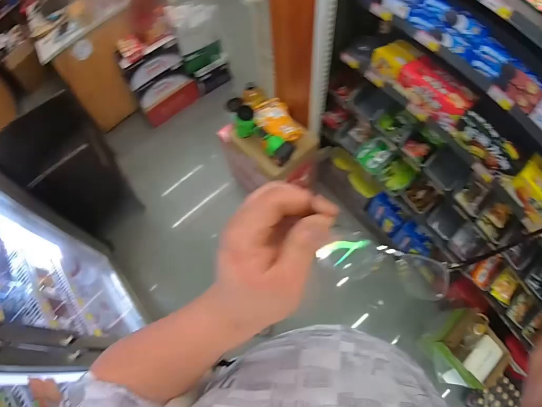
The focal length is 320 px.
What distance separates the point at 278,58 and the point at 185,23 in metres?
0.917

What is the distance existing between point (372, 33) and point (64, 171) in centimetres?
156.4

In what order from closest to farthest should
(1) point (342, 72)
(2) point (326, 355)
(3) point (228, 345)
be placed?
(3) point (228, 345) < (2) point (326, 355) < (1) point (342, 72)

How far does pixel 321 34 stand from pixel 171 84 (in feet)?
4.408

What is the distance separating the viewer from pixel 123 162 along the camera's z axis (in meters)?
2.219

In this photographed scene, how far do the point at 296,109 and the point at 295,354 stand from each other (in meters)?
1.203

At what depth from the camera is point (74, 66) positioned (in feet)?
5.070

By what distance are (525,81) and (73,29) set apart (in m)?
2.116

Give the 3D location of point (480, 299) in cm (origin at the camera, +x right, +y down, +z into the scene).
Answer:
(95.5, 42.4, 120.6)

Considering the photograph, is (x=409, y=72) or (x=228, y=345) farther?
(x=409, y=72)

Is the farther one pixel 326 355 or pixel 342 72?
pixel 342 72

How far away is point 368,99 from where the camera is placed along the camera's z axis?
3.725ft

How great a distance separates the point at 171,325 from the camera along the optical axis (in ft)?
1.013

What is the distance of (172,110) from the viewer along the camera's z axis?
84.91 inches

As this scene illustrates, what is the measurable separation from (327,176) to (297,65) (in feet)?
2.355

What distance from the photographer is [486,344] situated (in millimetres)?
1107

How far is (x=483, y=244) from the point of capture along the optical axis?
40.72 inches

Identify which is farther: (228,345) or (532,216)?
(532,216)

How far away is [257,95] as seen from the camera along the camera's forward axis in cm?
143.7

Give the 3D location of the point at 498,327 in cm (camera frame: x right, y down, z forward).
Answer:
(97.9, 51.8, 106.5)

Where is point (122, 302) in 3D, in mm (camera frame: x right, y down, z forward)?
(-679, 433, 1303)

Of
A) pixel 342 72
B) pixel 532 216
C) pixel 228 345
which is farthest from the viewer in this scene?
pixel 342 72

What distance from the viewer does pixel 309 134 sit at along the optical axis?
1.389 m
